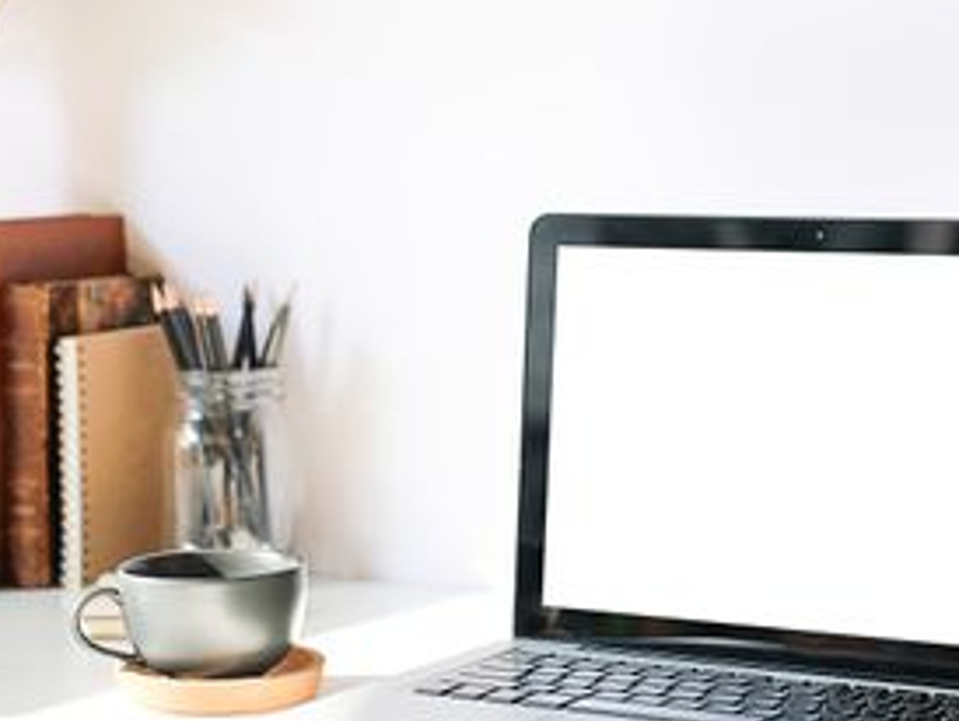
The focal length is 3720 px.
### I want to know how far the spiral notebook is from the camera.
roughly 206 centimetres

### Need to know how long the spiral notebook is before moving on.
roughly 13 centimetres

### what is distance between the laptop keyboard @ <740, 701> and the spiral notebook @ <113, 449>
roughly 49 centimetres

